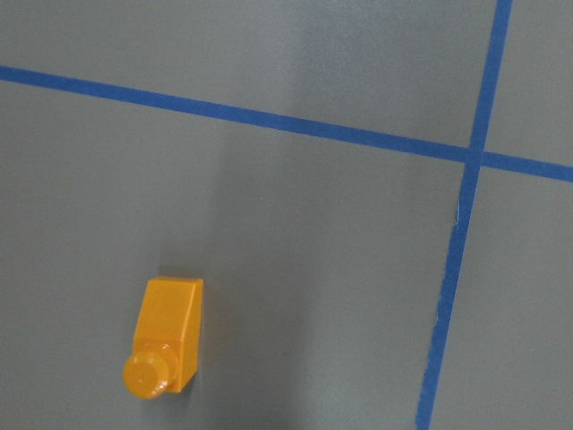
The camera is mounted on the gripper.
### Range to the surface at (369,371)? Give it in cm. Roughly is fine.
~28 cm

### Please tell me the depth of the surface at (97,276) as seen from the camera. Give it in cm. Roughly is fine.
~29 cm

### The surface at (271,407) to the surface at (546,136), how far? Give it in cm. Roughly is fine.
~26 cm

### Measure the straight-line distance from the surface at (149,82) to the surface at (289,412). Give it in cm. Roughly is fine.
~24 cm

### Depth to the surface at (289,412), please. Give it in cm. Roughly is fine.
~28 cm

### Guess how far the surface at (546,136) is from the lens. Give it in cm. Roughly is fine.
~27 cm

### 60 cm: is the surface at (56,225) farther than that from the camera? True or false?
false

